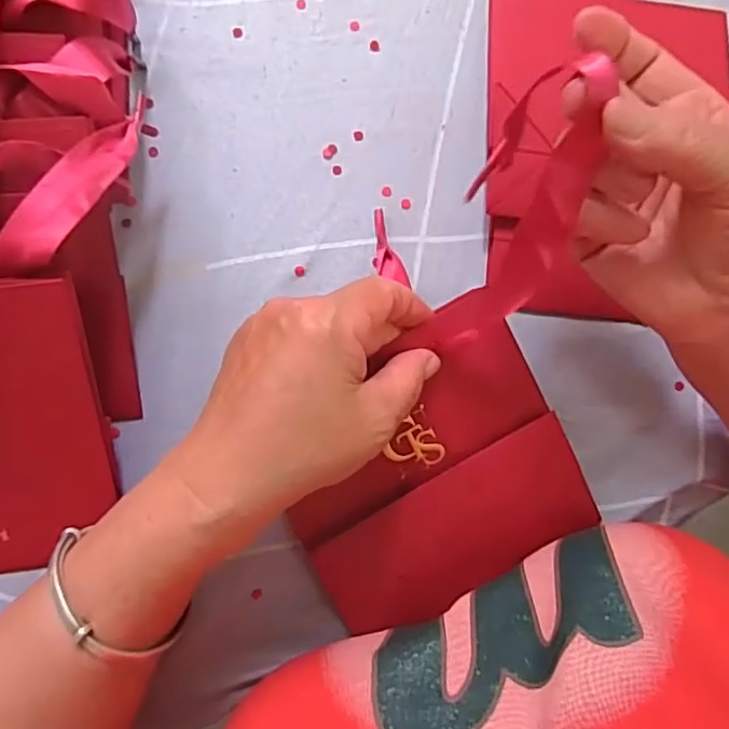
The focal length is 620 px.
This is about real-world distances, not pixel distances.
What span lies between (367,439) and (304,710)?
0.363 feet

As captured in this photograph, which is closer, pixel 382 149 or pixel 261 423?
pixel 261 423

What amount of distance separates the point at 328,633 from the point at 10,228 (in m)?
0.234

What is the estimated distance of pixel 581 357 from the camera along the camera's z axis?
333 mm

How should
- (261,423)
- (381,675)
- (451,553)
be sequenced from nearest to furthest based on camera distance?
(261,423) < (381,675) < (451,553)

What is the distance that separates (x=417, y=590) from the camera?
0.285m

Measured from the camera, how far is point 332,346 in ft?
0.761

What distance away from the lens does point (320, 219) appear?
12.94 inches

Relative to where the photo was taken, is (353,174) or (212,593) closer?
(212,593)

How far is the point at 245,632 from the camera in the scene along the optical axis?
302mm

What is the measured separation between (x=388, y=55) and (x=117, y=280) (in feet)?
0.630

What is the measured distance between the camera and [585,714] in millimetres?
212

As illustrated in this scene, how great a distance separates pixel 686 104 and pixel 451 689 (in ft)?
0.803

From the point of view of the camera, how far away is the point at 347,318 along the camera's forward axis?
23.9 cm

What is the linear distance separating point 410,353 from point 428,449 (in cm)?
5.3

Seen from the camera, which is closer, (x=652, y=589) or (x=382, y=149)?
(x=652, y=589)

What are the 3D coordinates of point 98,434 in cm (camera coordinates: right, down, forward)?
(-11.6, 3.0, 27.2)

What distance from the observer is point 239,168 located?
32.7 cm

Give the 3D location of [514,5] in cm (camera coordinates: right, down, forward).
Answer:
(8.5, -20.3, 35.2)

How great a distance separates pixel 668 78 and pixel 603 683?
230mm

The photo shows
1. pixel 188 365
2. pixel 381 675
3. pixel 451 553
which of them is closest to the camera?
pixel 381 675

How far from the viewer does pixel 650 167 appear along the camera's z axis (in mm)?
208

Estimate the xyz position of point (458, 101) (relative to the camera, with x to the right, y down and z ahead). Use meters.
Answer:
(0.052, -0.145, 0.344)
